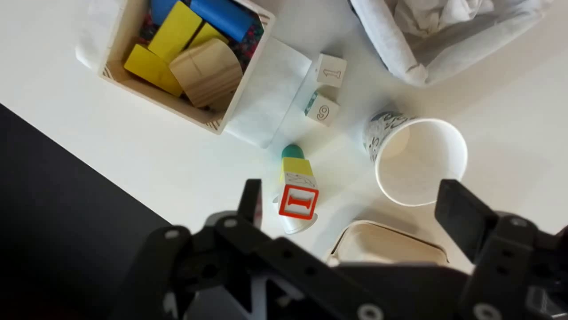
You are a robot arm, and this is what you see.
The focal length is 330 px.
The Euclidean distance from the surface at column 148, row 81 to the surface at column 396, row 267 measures 13.6 inches.
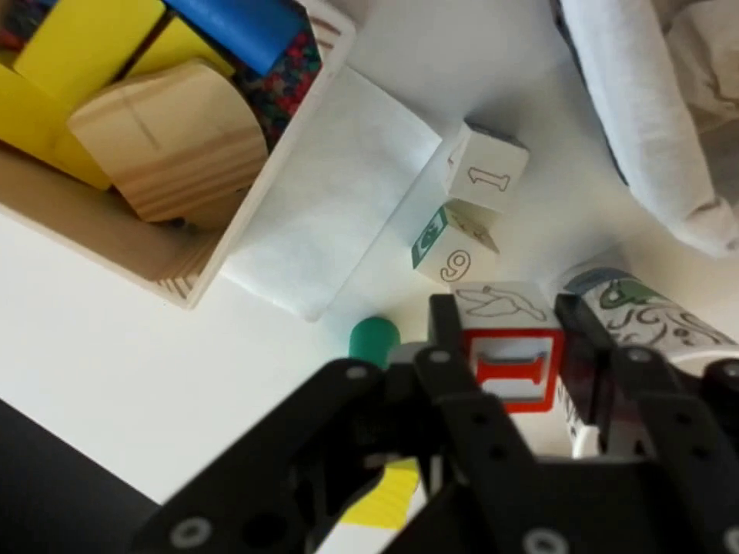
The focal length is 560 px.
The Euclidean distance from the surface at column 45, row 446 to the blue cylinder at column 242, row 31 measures 24.0 inches.
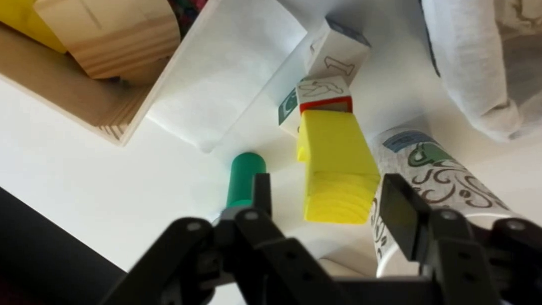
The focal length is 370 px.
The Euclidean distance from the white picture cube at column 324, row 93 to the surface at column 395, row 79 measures 3.1 inches.
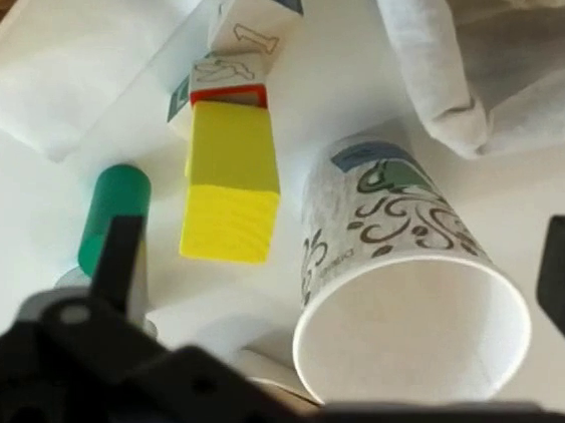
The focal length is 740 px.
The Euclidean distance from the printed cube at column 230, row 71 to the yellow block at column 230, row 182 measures 2.7 inches.
